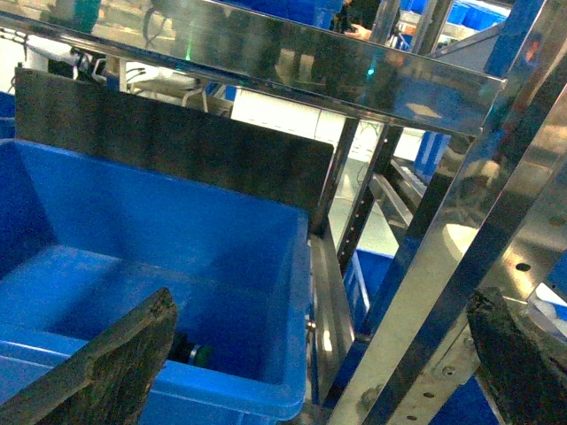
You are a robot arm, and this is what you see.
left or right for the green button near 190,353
left
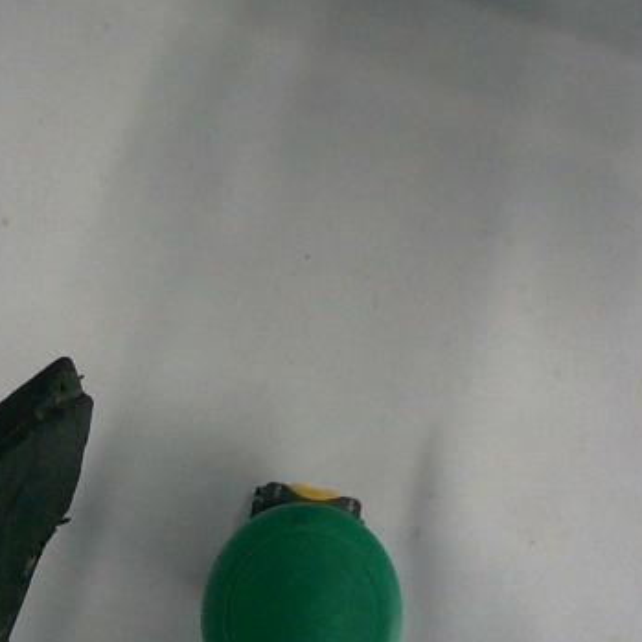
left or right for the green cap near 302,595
left
